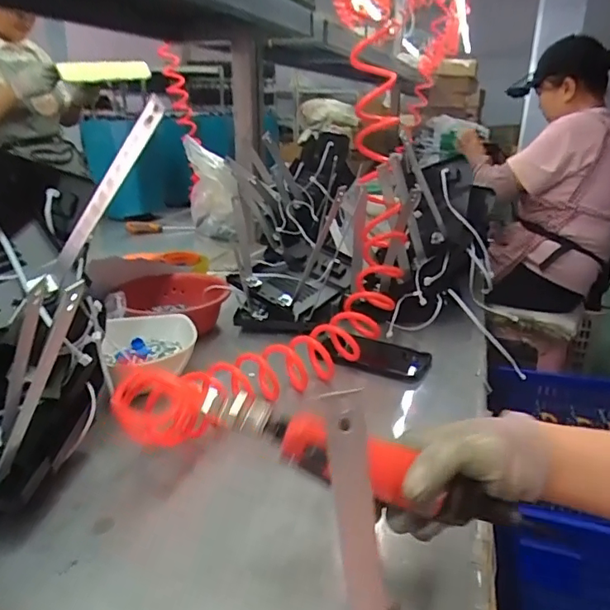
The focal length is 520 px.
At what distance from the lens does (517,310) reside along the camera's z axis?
5.309ft

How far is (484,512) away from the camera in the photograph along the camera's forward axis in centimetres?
38.6

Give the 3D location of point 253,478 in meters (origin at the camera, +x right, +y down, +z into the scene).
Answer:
(-0.050, 0.167, 0.494)

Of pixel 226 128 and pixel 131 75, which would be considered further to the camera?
pixel 226 128

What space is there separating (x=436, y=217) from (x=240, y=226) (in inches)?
13.71

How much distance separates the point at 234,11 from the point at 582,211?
3.466 feet

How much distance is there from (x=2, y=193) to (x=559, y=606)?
124.1 cm

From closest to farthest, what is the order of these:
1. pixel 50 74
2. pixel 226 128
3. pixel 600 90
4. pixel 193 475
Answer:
pixel 193 475
pixel 600 90
pixel 50 74
pixel 226 128

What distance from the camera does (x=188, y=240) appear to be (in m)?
1.617

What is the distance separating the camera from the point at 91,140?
7.487 feet

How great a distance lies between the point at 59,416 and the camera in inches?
20.47

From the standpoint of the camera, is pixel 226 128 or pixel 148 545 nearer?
pixel 148 545

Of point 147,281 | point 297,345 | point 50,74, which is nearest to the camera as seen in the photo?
point 297,345

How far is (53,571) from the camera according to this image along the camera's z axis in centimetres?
41.9

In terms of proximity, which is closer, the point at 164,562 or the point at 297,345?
the point at 164,562

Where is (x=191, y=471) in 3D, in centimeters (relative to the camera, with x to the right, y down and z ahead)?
(-11.6, 17.0, 52.5)

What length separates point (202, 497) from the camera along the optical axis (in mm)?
493

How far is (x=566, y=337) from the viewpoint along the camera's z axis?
5.069 ft

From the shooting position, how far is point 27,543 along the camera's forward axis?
1.469 ft

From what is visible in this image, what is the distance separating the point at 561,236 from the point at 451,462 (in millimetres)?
1340

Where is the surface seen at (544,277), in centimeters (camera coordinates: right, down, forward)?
(72.5, -8.4, 156.3)

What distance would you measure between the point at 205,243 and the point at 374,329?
0.954 metres

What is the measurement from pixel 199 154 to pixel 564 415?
130.7 cm
